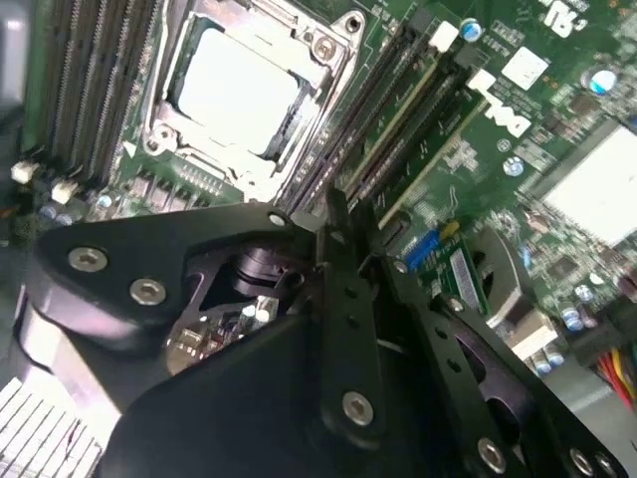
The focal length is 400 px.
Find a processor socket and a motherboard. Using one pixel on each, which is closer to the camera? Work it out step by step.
Processor socket: pixel (260, 74), depth ≈ 16.1 cm
Motherboard: pixel (164, 131), depth ≈ 18.2 cm
Comparison: 16.1 < 18.2
Closer to the camera: processor socket
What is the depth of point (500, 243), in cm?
15.6
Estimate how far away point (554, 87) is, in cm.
15.6
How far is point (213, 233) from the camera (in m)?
0.094
